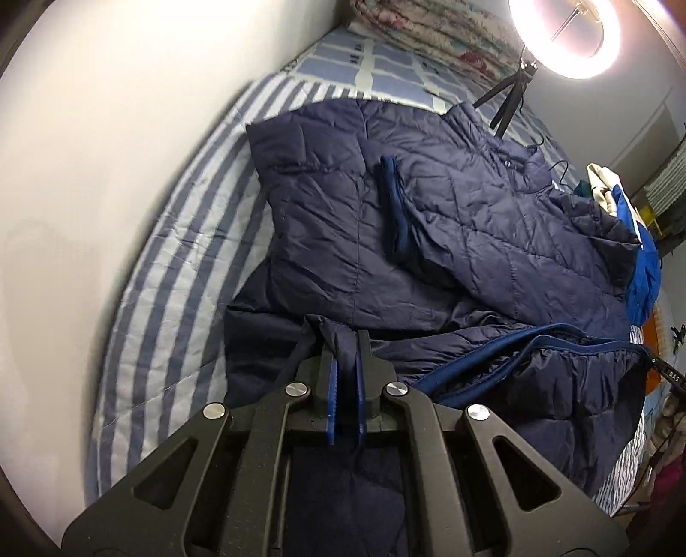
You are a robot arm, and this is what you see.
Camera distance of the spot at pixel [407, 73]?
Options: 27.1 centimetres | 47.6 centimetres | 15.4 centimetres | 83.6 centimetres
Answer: 47.6 centimetres
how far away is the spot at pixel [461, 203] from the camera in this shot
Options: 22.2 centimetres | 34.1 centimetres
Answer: 22.2 centimetres
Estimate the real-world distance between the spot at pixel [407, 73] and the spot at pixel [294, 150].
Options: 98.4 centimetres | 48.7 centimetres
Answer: 48.7 centimetres
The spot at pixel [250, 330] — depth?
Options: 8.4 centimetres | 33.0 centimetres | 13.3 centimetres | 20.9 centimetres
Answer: 13.3 centimetres
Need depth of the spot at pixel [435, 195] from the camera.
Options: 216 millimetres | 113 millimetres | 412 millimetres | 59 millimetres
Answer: 216 millimetres
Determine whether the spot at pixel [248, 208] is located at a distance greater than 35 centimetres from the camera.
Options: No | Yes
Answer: No
